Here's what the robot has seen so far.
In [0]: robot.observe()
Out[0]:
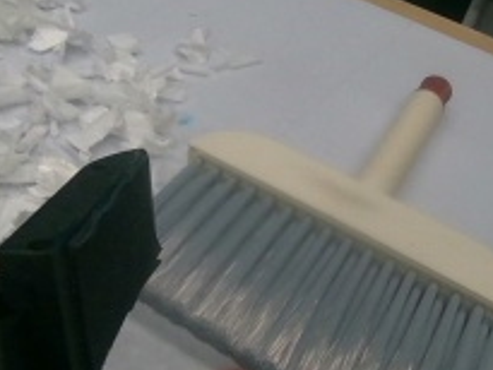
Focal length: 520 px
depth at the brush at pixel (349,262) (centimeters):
21
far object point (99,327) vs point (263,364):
point (263,364)
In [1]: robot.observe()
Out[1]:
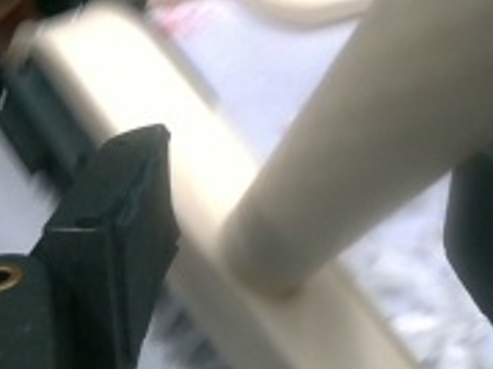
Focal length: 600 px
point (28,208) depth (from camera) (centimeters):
30
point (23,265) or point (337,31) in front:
point (23,265)
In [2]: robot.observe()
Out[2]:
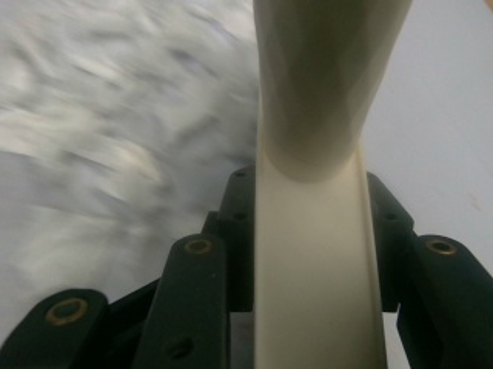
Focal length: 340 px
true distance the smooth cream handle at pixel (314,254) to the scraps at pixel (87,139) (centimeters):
10
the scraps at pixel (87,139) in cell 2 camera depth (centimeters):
14
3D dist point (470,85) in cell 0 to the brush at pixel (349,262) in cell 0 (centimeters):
24
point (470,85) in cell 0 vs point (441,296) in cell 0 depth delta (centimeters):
18
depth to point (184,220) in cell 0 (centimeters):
22
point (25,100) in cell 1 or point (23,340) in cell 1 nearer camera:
point (23,340) in cell 1
